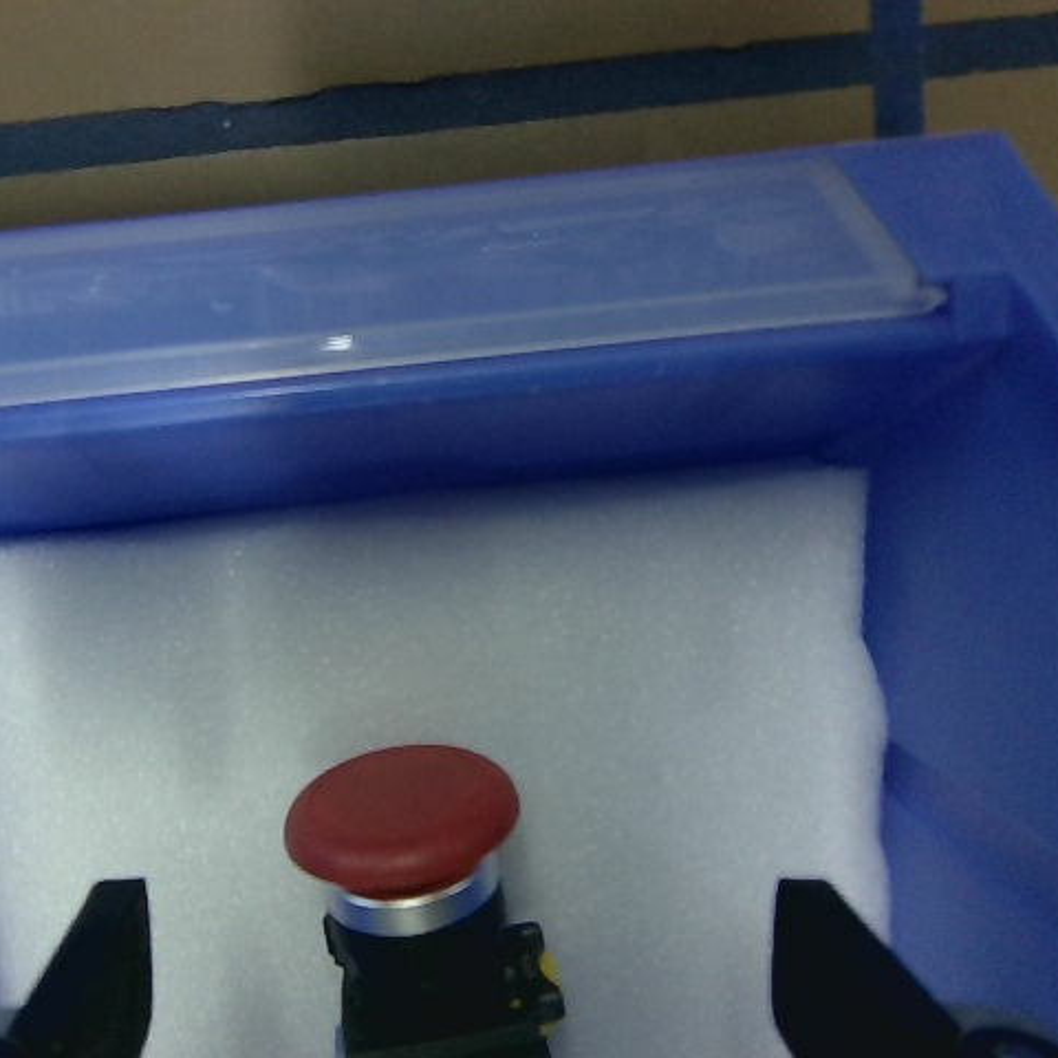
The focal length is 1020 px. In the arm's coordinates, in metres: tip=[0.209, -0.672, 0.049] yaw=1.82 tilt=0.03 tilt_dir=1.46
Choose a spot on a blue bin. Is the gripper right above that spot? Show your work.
Blue bin: pixel (873, 307)
Spot straight below the gripper: (470, 899)
Gap right in the picture ≈ 0.056 m
Gap up in the picture ≈ 0.089 m
Picture right, in the arm's axes = (cos(yaw), sin(yaw)) = (cos(1.82), sin(1.82)) = (-0.247, 0.969)
Picture up, in the arm's axes = (-sin(yaw), cos(yaw)) = (-0.969, -0.247)
Move = gap right × picture right + gap up × picture up = 0.056 × (-0.247, 0.969) + 0.089 × (-0.969, -0.247) = (-0.100, 0.032) m
Target = tip + move = (0.209, -0.672) + (-0.100, 0.032) = (0.109, -0.640) m
Length of the move = √((-0.100)² + 0.032²) = 0.105 m
Lined up (within 0.02 m)? 0.105 ≥ 0.02, so no
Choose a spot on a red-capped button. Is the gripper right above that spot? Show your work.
Red-capped button: pixel (402, 821)
Spot straight below the gripper: (470, 899)
Gap right in the picture ≈ -0.010 m
Gap up in the picture ≈ 0.013 m
Picture right, in the arm's axes = (cos(yaw), sin(yaw)) = (cos(1.82), sin(1.82)) = (-0.247, 0.969)
Picture up, in the arm's axes = (-sin(yaw), cos(yaw)) = (-0.969, -0.247)
Move = gap right × picture right + gap up × picture up = -0.010 × (-0.247, 0.969) + 0.013 × (-0.969, -0.247) = (-0.010, -0.013) m
Target = tip + move = (0.209, -0.672) + (-0.010, -0.013) = (0.199, -0.685) m
Length of the move = √((-0.010)² + (-0.013)²) = 0.016 m
Lined up (within 0.02 m)? 0.016 < 0.02, so yes
